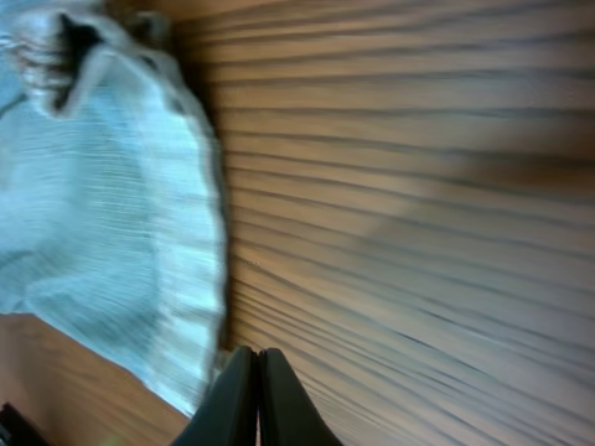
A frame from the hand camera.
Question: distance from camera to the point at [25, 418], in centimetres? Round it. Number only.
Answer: 46

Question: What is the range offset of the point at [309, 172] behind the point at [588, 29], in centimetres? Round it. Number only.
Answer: 5

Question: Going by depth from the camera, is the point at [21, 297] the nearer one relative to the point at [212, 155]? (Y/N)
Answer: N.

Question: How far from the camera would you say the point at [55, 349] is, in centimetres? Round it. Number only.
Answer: 32

